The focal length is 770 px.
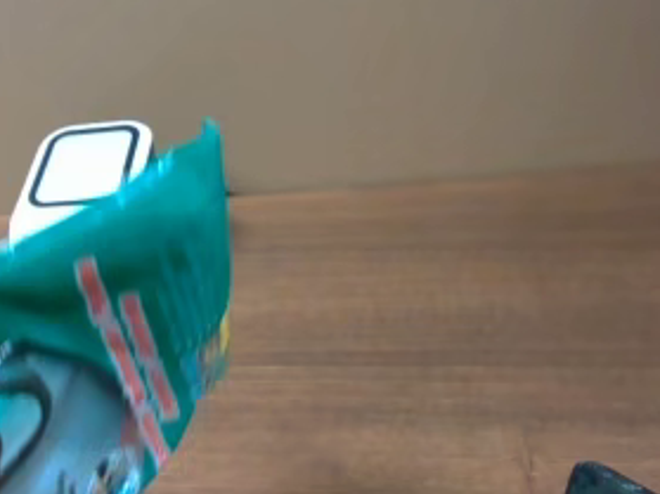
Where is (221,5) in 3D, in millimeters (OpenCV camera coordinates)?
(-81, -180, 562)

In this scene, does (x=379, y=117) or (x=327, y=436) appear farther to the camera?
(x=379, y=117)

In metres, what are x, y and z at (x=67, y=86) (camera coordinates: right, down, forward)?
(-0.212, -0.130, 0.592)

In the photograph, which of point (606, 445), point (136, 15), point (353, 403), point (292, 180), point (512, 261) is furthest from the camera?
point (292, 180)

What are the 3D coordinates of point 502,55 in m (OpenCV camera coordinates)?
(0.122, -0.139, 0.582)

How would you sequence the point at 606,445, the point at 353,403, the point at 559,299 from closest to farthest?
the point at 606,445
the point at 353,403
the point at 559,299

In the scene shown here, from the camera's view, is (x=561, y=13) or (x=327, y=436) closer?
(x=327, y=436)

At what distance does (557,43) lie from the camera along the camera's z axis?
1.898 ft

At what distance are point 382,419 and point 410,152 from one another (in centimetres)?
28.3

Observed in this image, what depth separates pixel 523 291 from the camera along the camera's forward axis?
1.568 ft

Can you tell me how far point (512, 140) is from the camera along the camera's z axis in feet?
2.014

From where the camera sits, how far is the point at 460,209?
0.583 metres

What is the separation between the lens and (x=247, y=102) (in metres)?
0.599

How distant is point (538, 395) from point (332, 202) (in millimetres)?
257

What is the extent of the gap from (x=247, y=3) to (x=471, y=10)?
160 millimetres

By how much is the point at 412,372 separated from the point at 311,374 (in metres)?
0.053

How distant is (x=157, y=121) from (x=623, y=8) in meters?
0.347

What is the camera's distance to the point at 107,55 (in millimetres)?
579

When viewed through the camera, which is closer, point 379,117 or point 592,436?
point 592,436

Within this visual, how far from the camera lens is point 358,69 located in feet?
1.926

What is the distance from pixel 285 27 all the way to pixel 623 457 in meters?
0.366

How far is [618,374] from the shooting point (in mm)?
407

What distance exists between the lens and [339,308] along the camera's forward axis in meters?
0.478
